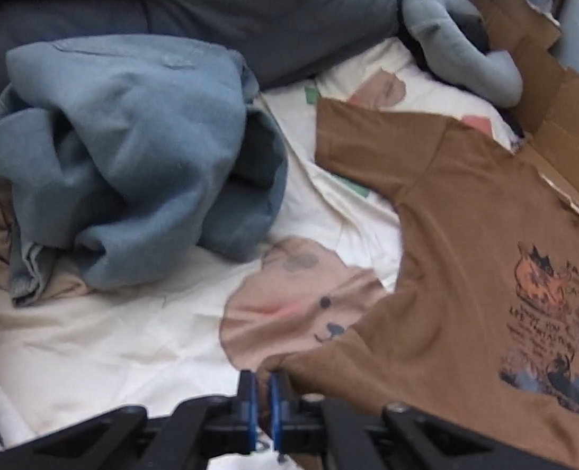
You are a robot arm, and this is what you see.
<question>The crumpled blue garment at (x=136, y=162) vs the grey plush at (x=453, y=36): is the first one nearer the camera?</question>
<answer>Yes.</answer>
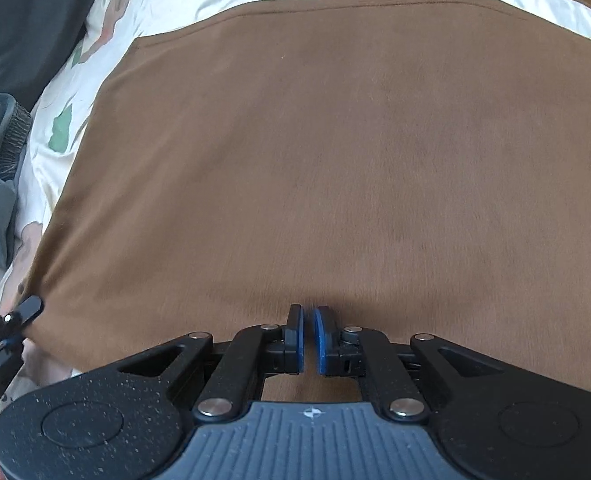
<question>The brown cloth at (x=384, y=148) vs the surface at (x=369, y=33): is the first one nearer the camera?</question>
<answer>Yes.</answer>
